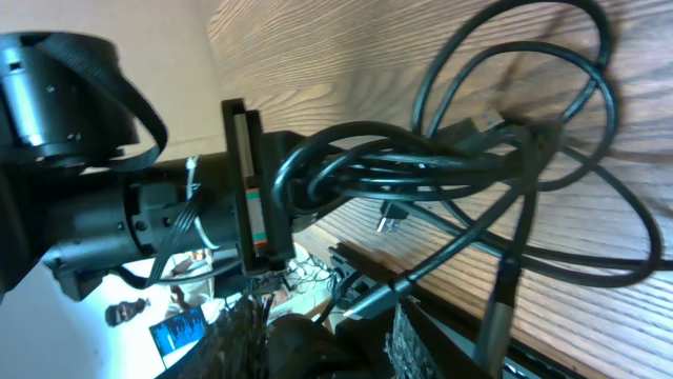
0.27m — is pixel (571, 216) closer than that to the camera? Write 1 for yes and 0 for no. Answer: 1
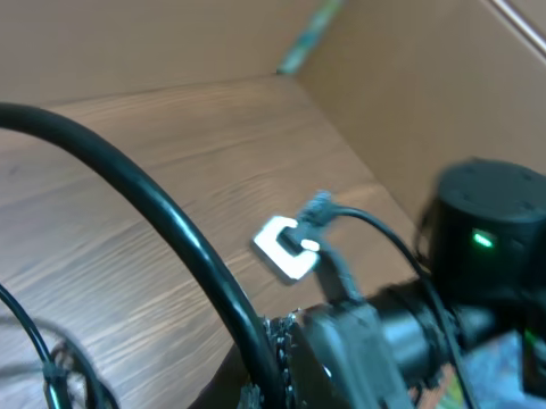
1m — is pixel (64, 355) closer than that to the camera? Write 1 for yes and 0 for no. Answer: 1
